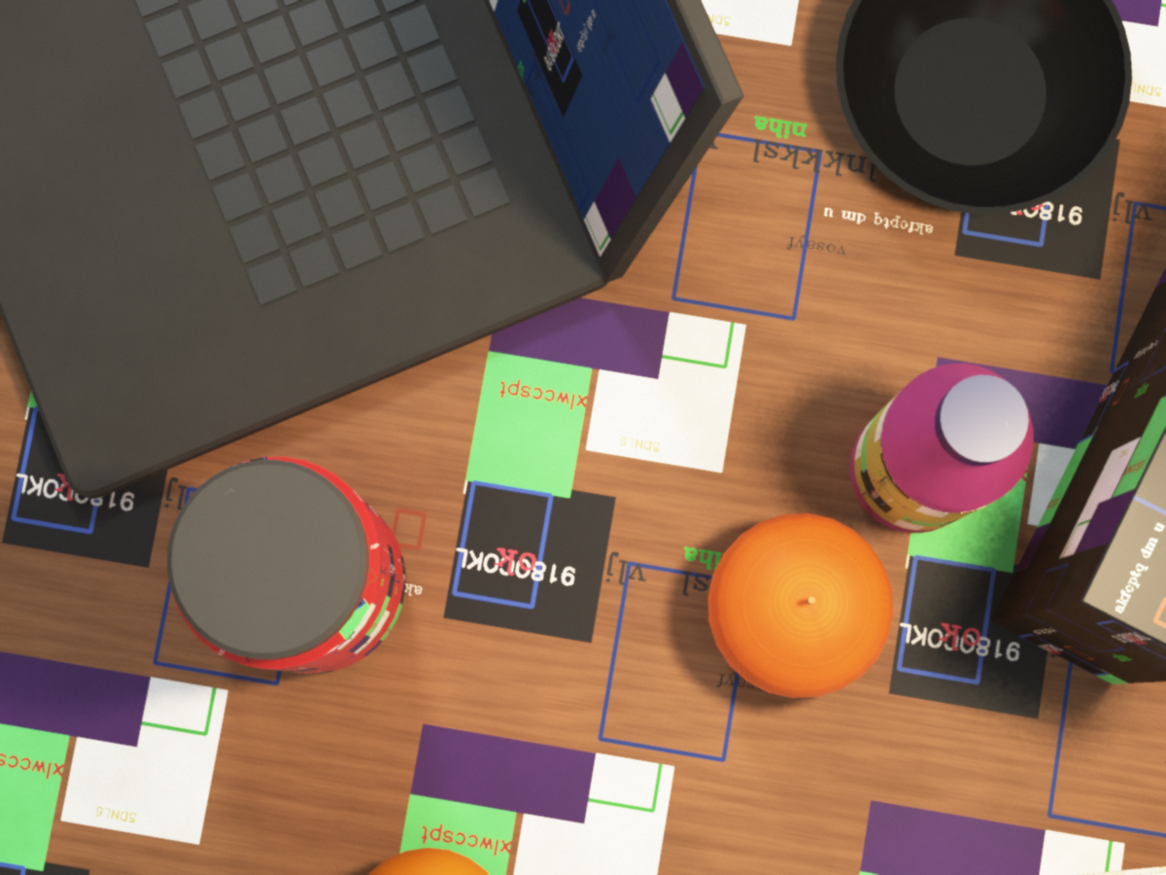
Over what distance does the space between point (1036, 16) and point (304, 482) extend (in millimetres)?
378

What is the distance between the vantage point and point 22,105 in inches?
35.38

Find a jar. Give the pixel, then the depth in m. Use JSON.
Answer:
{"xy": [285, 568], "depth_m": 0.749}

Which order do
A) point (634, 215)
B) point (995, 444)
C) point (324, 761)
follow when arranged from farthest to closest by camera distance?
point (324, 761), point (634, 215), point (995, 444)

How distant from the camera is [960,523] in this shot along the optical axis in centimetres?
88.9

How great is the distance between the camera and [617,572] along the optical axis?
886mm

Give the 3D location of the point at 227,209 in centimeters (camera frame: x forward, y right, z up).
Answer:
(89.2, -14.7, 9.4)

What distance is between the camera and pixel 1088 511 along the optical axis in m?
0.79

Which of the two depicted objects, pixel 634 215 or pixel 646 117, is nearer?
pixel 646 117

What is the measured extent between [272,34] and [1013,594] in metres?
0.38

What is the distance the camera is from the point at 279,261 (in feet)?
2.92

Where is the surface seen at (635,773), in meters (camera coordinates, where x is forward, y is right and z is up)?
(0.876, 0.022, -0.136)

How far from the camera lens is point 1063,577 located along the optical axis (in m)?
0.77

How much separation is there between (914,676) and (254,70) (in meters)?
0.37

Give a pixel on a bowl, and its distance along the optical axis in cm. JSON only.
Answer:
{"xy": [984, 95], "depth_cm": 90.7}

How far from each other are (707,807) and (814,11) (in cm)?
33.7

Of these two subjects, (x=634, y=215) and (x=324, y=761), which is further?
(x=324, y=761)

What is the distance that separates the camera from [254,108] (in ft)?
2.94

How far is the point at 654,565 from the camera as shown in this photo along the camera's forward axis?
34.91 inches
